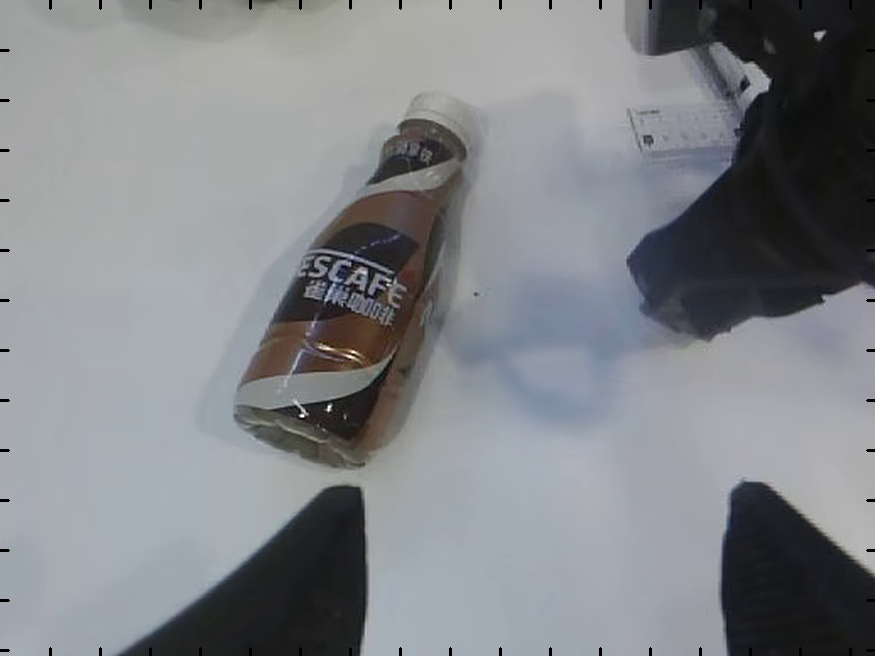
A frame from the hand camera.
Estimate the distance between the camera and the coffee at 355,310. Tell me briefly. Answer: 310 mm, roughly.
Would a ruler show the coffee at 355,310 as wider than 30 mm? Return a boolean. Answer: True
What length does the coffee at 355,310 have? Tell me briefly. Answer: Best guess, 163 mm.
